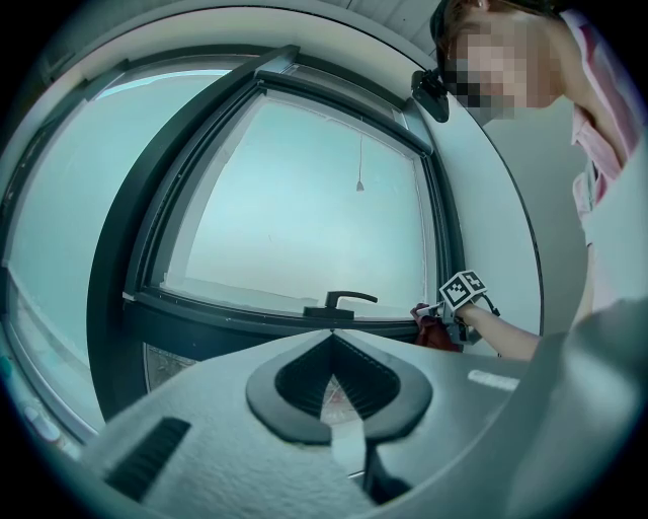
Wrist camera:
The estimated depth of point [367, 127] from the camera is 20.2 inches.
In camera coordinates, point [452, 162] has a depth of 20.8 inches.
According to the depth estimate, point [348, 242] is 16.4 inches from the camera.
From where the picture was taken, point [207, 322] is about 7.9 inches away.
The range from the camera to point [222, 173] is 13.0 inches.
